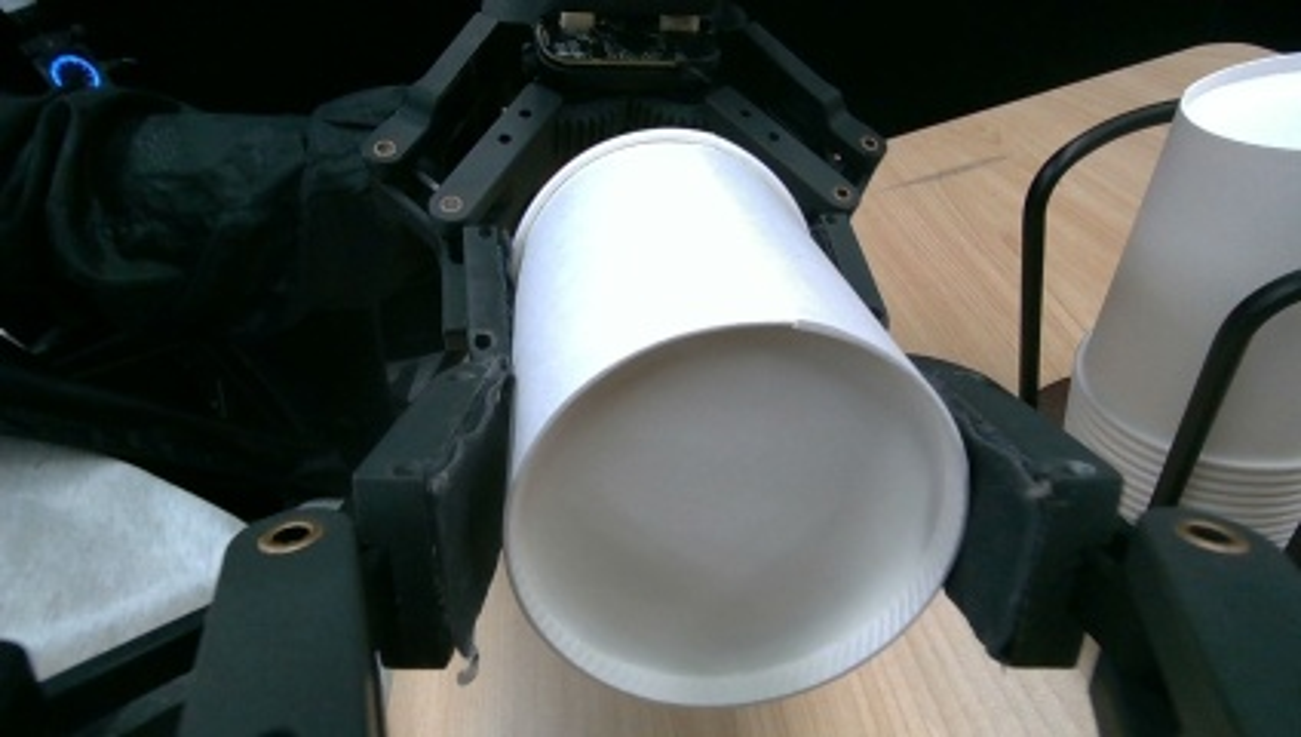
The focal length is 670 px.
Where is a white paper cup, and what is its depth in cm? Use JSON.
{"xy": [737, 499], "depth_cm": 7.8}
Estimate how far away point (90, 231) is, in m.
0.299
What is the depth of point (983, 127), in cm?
48.7
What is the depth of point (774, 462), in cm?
7.6
